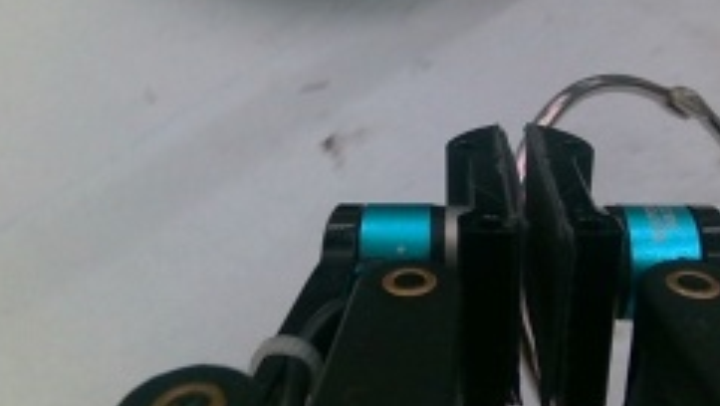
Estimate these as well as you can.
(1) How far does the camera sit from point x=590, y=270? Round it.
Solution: 0.08 meters
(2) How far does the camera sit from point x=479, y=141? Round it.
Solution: 0.12 meters
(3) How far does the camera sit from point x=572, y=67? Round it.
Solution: 0.20 meters
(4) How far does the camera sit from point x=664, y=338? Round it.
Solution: 0.06 meters
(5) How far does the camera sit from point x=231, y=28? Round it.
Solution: 0.22 meters
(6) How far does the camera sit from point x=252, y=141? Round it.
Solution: 0.19 meters
